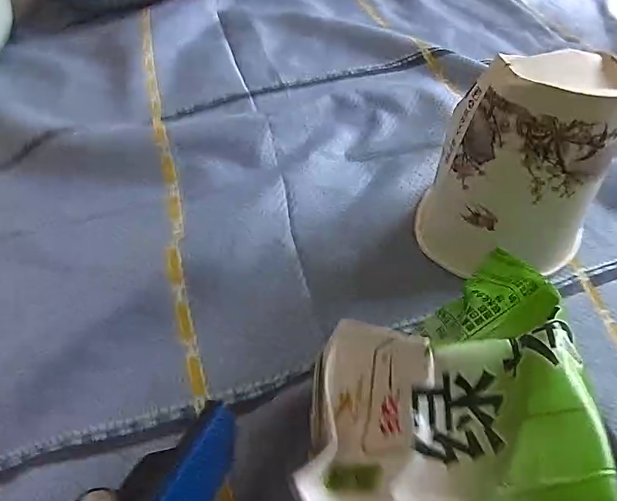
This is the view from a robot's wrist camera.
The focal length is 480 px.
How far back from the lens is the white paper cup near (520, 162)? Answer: 0.135 m
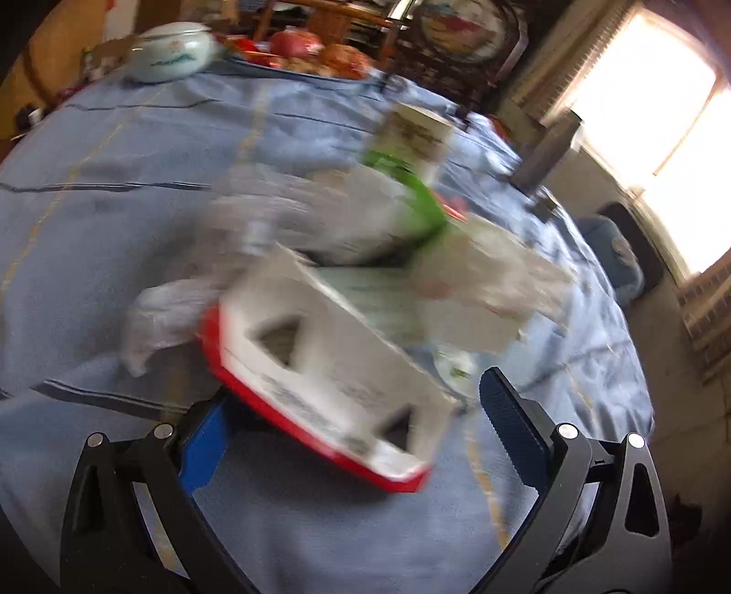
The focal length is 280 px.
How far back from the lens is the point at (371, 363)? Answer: 0.114 m
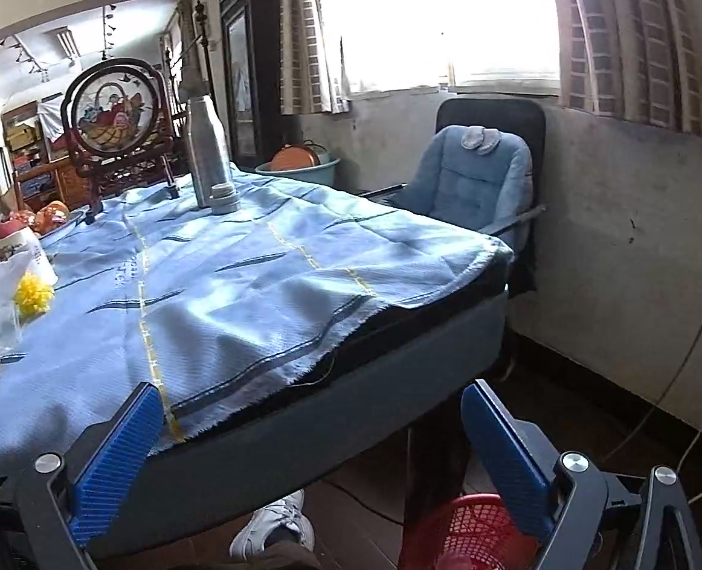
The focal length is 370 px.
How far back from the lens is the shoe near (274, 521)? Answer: 0.639 m
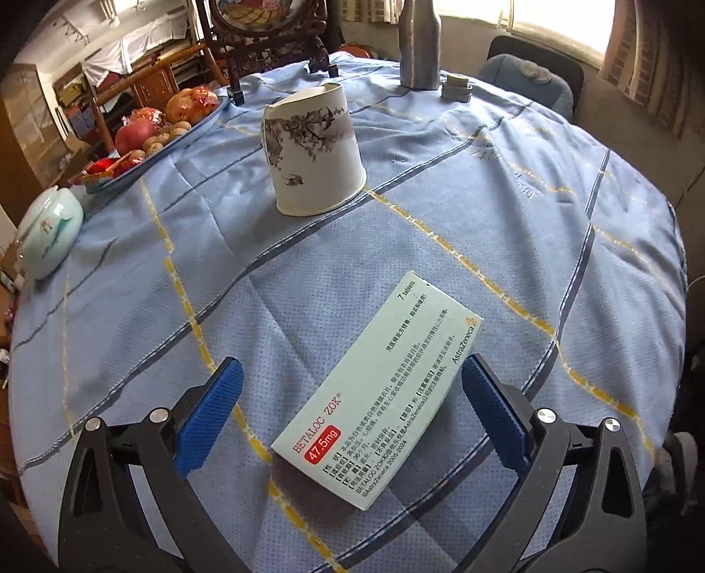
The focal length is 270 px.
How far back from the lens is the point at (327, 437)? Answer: 0.091 m
